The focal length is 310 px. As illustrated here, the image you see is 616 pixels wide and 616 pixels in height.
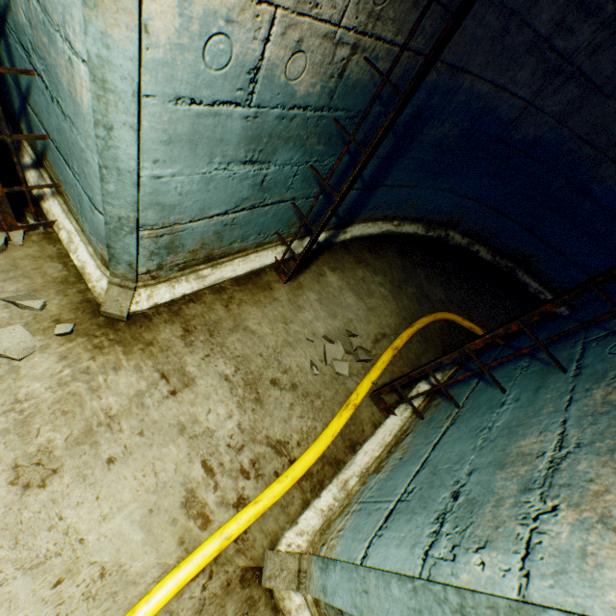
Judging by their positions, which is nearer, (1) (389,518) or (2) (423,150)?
(1) (389,518)

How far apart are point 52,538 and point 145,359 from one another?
2.78ft

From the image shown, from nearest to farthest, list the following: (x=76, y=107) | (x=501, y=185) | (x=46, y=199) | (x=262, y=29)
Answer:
1. (x=262, y=29)
2. (x=76, y=107)
3. (x=46, y=199)
4. (x=501, y=185)

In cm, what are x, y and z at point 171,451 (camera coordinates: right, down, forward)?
(-72, 76, 163)

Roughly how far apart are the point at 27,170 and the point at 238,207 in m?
1.46

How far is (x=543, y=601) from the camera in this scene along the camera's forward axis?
25.9 inches

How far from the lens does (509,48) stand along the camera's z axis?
212cm

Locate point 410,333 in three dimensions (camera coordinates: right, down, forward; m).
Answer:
(0.94, 0.23, 2.81)

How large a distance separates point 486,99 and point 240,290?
2500 millimetres

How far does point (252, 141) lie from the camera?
1.46 meters

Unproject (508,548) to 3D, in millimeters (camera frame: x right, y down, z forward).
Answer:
(523, 626, 803)

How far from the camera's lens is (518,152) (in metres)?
3.19

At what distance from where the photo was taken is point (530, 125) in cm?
293

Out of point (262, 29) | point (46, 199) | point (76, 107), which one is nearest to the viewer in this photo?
point (262, 29)

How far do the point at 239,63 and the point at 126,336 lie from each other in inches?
59.6

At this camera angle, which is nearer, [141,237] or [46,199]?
[141,237]

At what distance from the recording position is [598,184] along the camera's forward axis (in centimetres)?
344

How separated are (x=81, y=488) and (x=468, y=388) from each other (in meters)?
2.18

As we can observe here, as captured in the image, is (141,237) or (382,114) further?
(382,114)

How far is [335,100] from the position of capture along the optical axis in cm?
159

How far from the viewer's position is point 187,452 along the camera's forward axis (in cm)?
165

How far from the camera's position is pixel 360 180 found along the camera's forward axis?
8.29 ft

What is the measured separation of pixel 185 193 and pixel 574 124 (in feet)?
12.2
